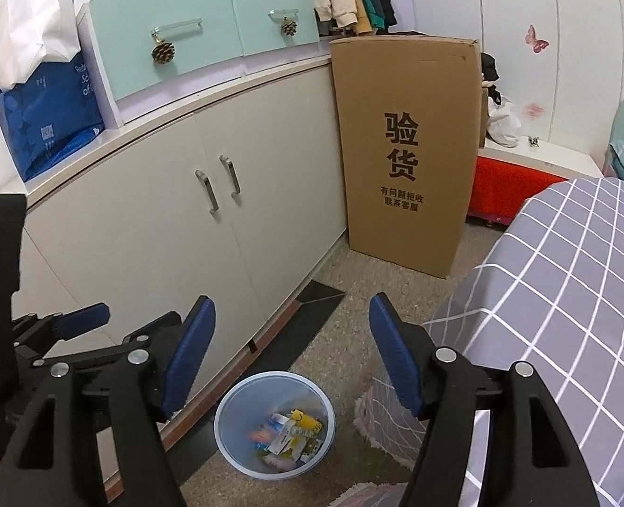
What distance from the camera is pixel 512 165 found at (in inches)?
36.19

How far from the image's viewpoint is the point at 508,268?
16.4cm

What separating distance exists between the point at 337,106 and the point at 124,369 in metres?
0.917

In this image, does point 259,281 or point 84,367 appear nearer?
point 84,367

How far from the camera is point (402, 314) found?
3.132 feet

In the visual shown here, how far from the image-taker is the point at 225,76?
60.3 cm

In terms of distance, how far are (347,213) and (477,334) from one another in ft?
3.403

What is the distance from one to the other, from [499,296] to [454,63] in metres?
0.684

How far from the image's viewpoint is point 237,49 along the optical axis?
0.581 meters

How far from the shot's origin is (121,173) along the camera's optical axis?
393 millimetres

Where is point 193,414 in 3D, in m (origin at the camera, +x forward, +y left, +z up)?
(0.739, 0.352, -0.508)

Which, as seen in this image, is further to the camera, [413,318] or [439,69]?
[413,318]

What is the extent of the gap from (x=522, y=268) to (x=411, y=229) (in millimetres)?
852

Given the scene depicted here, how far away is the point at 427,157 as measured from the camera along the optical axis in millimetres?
781

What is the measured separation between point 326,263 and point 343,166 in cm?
40.1

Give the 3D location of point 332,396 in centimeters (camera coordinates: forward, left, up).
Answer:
(77.8, -6.5, -42.1)

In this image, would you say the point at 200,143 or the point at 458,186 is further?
the point at 458,186

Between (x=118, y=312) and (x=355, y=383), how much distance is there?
65.9 cm

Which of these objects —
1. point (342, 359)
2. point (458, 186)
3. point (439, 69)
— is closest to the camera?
point (439, 69)

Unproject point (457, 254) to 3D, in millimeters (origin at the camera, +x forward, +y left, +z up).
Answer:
(1110, -612, -18)

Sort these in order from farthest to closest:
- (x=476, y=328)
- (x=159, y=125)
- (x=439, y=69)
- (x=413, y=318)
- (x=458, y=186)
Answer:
1. (x=413, y=318)
2. (x=458, y=186)
3. (x=439, y=69)
4. (x=159, y=125)
5. (x=476, y=328)

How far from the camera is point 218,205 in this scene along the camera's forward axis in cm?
60.2

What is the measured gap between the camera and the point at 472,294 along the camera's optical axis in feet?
0.560
